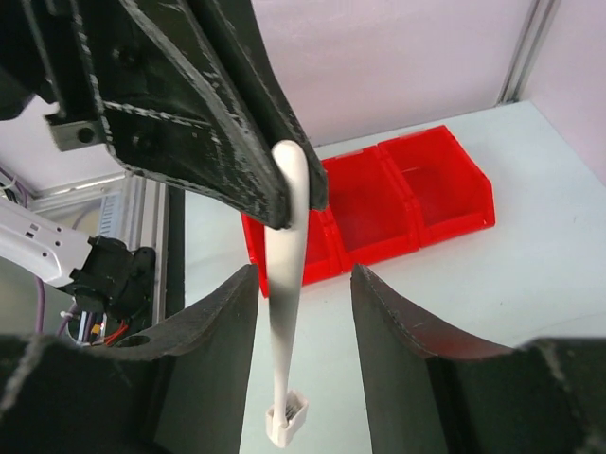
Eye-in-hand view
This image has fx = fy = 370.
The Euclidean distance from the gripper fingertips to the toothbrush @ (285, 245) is 3 cm.
